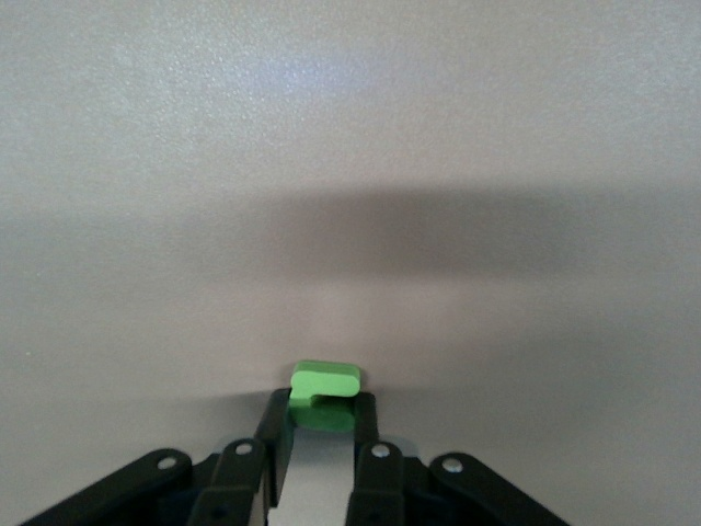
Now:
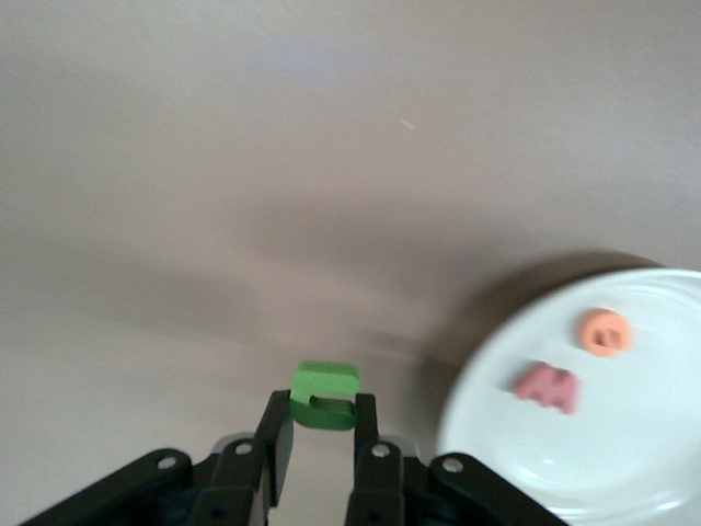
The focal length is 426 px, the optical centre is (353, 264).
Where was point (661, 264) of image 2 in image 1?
out of view
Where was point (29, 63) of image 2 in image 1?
[345, 176]
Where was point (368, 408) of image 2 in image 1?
on the gripper
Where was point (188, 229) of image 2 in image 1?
[587, 315]
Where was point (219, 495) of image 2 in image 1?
on the gripper
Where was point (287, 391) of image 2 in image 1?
on the gripper
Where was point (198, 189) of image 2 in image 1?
[593, 256]
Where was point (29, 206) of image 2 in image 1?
[371, 360]
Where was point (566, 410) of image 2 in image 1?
out of view
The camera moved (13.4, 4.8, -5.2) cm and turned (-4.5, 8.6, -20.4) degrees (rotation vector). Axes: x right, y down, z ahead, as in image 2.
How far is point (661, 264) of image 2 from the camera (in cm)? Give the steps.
Same point in image 1: out of view, so can't triangulate
Estimated depth: about 22.6 cm
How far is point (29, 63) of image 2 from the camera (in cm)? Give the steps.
Same point in image 1: (345, 176)
Lens distortion: small
Corrected for the turn = (345, 176) rotated by (4.5, -8.6, 20.4) degrees = (319, 132)
Disparity in x = 319 - 29 = 290 px
Pixels from centre = 319 - 353 = -34 px
Depth = (focal length * move right - pixels from centre * move ahead) / disparity = (426 * 13.4 - (-34) * (-5.2)) / 290 = (5708.4 - 176.8) / 290 = 5531.6 / 290 = 19.1 cm
